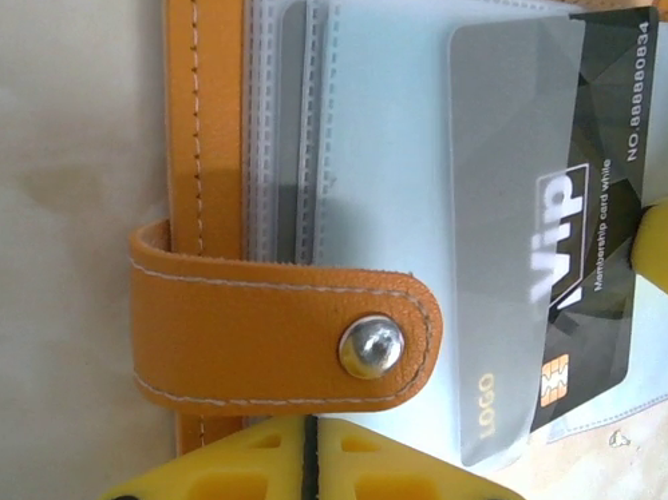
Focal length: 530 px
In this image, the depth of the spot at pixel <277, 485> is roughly 0.067 meters.
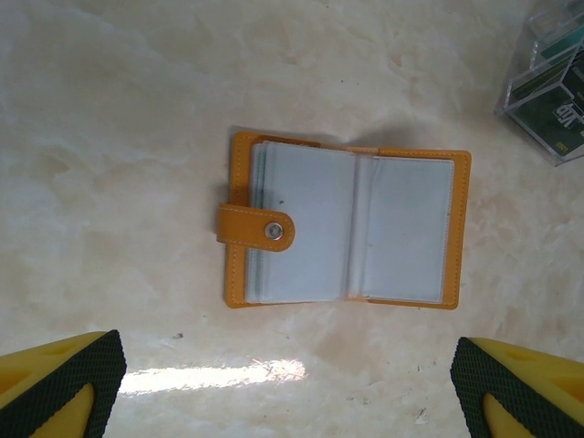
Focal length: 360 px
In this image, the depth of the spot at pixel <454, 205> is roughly 0.232 meters.
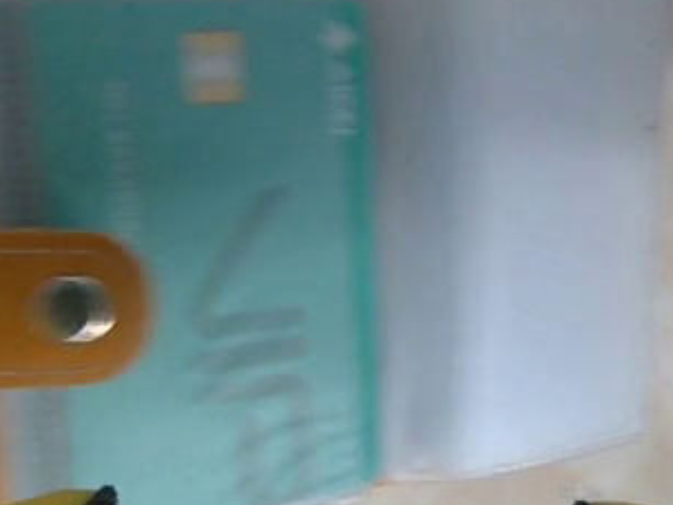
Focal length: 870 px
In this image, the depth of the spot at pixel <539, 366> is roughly 0.180 meters.
